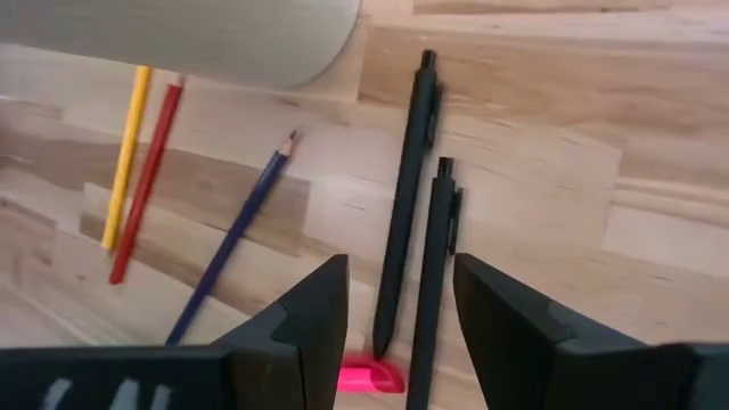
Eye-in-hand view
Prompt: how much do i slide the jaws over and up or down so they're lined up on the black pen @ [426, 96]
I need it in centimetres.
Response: Jog 1.4 cm to the right and 4.3 cm up.

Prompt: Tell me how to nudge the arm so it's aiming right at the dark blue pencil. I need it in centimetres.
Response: 6.7 cm to the left and 0.0 cm up, then it's aligned.

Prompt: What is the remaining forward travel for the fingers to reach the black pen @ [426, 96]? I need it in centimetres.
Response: 7.7 cm or so.

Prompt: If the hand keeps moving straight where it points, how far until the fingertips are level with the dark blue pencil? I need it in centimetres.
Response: Something like 10.7 cm.

